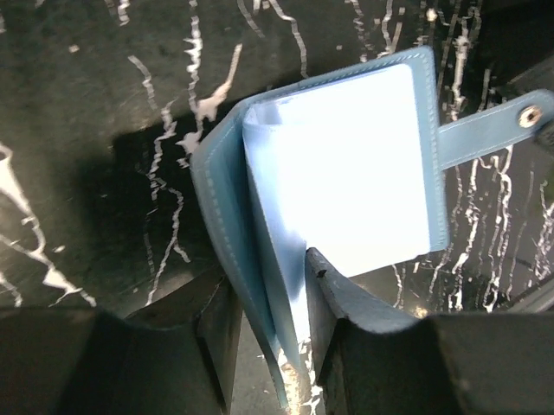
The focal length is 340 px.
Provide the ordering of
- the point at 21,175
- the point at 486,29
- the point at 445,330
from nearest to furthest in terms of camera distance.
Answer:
the point at 445,330
the point at 21,175
the point at 486,29

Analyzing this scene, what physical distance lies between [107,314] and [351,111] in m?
0.12

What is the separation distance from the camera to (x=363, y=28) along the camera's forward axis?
0.17 m

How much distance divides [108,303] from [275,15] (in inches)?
5.61

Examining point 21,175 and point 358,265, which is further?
point 358,265

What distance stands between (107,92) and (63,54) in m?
0.02

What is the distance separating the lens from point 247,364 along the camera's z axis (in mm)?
184

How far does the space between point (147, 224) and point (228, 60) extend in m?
0.08

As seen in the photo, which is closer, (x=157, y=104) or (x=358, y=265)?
(x=157, y=104)

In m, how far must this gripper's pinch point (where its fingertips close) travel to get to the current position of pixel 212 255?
0.03

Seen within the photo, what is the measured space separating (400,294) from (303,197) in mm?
147

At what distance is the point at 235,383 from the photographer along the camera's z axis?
183 millimetres

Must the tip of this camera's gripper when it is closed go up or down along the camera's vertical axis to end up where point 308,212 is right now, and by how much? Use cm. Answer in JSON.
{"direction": "up", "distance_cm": 1.9}

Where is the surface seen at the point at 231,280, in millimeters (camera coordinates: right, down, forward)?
(-14, 20, 98)

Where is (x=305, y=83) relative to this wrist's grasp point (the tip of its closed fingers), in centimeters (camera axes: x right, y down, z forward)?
(1.4, -7.6, 0.1)

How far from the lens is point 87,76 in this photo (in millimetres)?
116

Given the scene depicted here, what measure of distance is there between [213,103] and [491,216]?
26.7 cm

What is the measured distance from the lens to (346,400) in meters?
0.07

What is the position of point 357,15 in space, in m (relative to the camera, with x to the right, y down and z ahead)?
(0.041, -0.100, 0.171)

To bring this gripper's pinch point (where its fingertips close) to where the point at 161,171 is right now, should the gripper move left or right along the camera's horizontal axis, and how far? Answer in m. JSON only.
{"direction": "left", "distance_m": 0.046}

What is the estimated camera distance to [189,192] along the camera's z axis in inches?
5.71

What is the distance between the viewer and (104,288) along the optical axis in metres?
0.14

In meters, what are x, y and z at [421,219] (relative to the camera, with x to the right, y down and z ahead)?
(0.069, 0.004, 0.163)

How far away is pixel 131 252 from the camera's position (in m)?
0.14

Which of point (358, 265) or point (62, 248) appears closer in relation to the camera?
point (62, 248)

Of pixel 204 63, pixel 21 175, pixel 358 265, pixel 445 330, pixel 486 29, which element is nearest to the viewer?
pixel 445 330

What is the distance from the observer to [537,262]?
374mm
